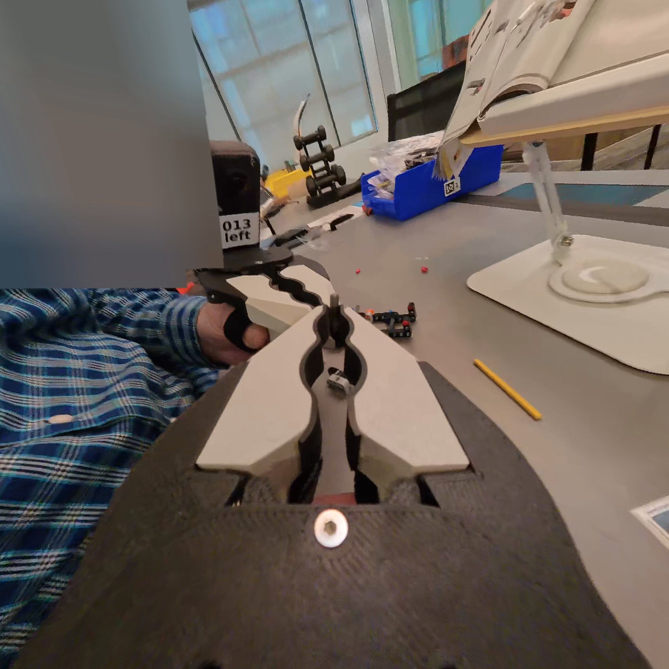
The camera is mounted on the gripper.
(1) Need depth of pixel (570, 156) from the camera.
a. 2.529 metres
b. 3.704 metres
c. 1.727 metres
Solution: a.
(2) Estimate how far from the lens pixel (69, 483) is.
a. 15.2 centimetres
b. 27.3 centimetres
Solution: a.
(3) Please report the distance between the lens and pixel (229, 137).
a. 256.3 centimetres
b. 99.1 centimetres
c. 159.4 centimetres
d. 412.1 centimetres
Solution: d.
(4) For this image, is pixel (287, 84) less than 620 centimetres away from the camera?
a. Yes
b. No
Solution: a.
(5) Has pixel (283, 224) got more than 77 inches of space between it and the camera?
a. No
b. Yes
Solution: a.
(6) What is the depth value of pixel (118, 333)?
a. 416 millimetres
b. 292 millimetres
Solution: b.
